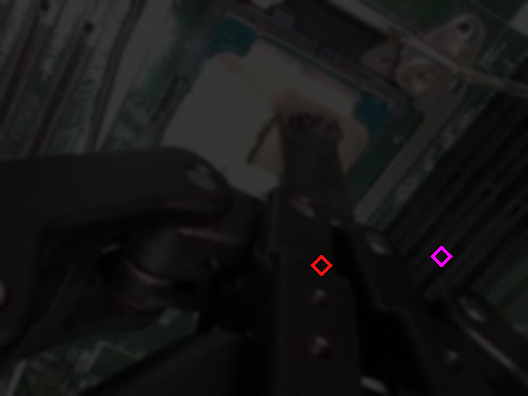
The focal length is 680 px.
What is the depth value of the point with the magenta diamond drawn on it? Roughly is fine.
~19 centimetres.
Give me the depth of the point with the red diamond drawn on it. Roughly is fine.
~11 centimetres.
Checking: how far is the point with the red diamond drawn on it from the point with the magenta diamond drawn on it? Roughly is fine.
~9 centimetres.
